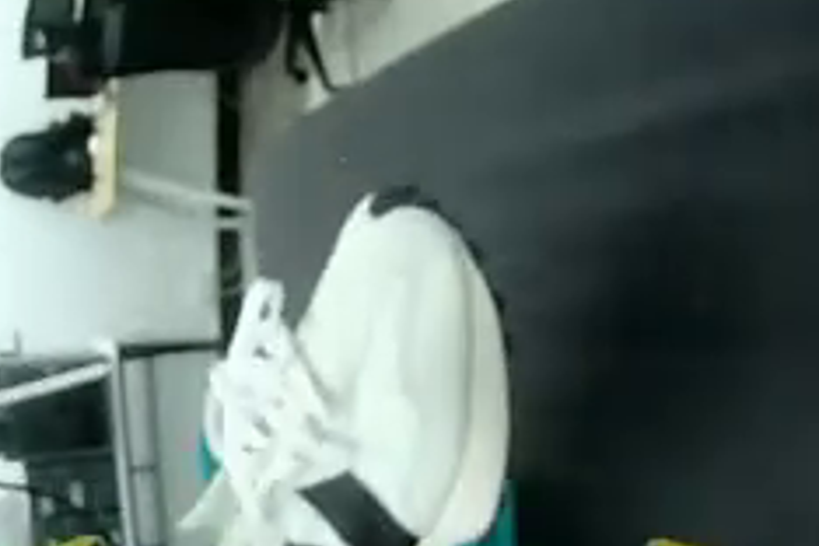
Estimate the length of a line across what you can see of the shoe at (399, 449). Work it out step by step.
Physical size ~ 13.1 cm
Endpoints: (211, 449), (505, 449)
Apparent size = 505 - 211 = 294 px
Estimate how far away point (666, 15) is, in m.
0.44
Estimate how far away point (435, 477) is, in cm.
29.6
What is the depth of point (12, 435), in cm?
252.1
